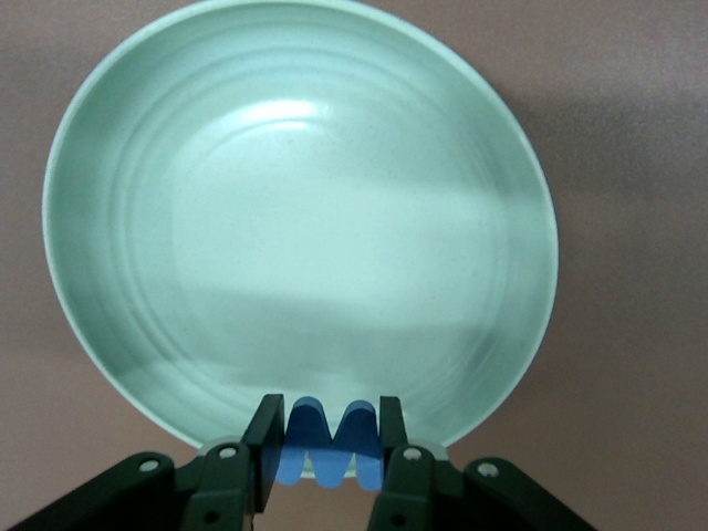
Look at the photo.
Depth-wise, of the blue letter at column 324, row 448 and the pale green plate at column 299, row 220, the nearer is the blue letter.
